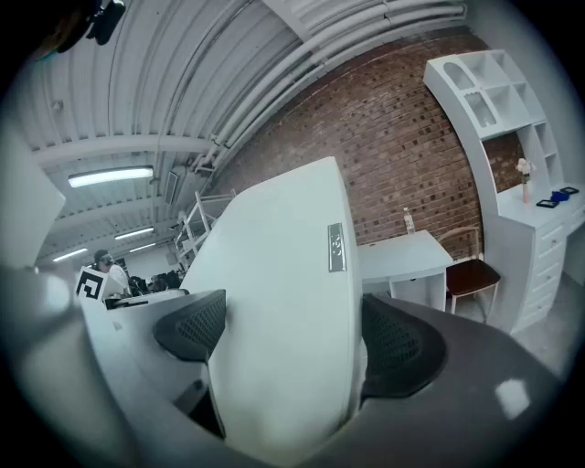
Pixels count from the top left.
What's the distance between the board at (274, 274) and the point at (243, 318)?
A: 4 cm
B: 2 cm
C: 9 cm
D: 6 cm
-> A
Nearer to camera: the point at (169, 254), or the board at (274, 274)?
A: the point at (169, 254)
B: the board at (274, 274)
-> B
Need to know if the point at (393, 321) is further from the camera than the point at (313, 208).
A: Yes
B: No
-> B
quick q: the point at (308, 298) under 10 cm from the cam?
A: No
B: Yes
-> B
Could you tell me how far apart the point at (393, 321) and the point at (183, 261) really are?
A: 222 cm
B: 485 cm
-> B
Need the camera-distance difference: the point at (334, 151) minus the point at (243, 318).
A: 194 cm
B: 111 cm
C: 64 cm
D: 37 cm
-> B
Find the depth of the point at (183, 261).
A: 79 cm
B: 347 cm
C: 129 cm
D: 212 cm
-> B
